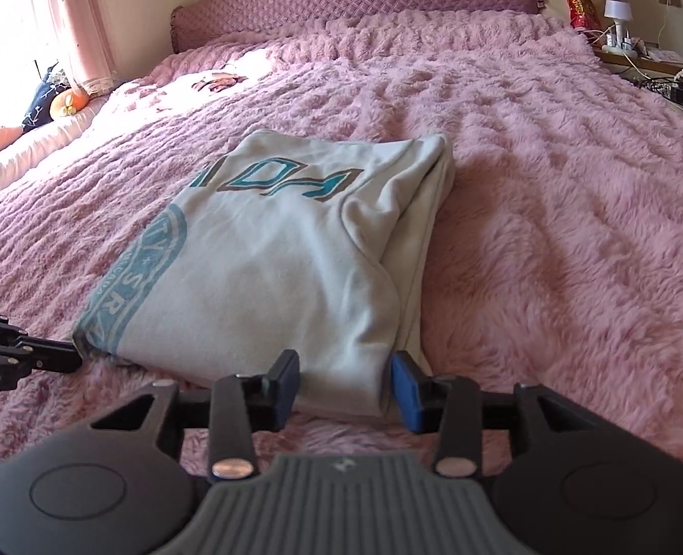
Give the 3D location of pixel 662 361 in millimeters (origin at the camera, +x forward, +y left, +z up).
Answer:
(126, -148, -40)

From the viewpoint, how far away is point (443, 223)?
0.258 meters

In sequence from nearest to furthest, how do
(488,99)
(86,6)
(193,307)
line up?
(193,307)
(488,99)
(86,6)

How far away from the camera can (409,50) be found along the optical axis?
3.883 feet

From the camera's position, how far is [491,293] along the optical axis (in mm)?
195

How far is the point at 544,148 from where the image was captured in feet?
1.043

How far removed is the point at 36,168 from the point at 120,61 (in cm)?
83.0

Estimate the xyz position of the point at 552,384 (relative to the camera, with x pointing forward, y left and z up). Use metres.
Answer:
(0.142, -0.091, -0.047)

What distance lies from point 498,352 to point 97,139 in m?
1.344

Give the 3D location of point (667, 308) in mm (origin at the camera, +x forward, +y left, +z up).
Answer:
(146, -172, -18)

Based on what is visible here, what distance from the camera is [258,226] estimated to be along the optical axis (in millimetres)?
209

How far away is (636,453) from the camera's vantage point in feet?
0.170

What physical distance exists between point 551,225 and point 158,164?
0.576 metres

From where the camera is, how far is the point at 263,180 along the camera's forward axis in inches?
11.93

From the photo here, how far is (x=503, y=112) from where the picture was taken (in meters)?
0.446

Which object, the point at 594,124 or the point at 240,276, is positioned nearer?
the point at 240,276

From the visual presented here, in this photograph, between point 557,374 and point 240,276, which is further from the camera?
point 240,276

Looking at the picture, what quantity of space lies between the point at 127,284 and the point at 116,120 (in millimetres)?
1394

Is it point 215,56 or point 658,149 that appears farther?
point 215,56

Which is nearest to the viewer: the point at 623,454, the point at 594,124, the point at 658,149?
the point at 623,454

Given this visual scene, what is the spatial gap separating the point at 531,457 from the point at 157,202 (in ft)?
1.494

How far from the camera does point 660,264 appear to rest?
16.9cm

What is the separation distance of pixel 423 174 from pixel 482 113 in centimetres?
31.0
